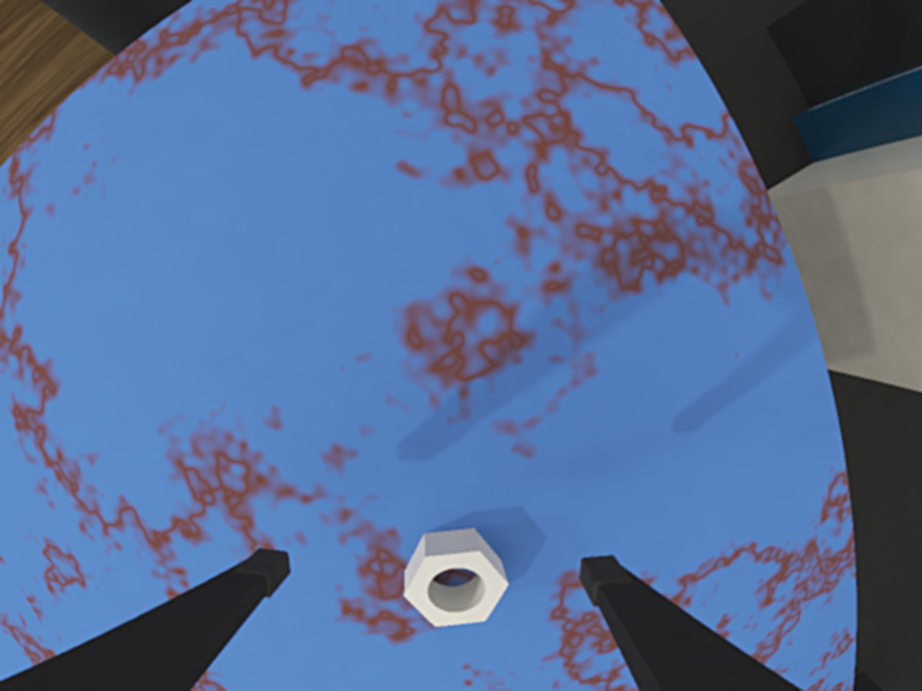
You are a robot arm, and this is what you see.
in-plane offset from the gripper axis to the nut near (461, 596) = 0.8 cm right and 3.2 cm down.
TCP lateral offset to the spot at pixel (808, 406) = 16.7 cm right.
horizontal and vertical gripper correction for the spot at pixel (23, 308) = 17.8 cm left and 7.9 cm up.
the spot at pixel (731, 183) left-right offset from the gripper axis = 11.5 cm right.
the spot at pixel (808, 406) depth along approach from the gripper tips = 5.8 cm.
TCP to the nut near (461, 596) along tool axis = 4.3 cm.
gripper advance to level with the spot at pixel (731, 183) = 3.9 cm.
